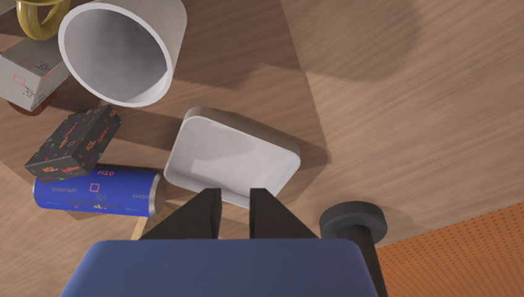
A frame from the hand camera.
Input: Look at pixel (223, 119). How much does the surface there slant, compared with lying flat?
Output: Approximately 90°.
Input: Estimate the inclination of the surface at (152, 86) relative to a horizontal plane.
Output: Approximately 83°.
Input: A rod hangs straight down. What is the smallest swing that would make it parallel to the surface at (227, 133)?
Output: Approximately 90°.
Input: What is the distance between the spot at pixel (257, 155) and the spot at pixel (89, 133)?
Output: Approximately 168 mm.
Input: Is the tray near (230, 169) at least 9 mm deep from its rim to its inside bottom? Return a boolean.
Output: True
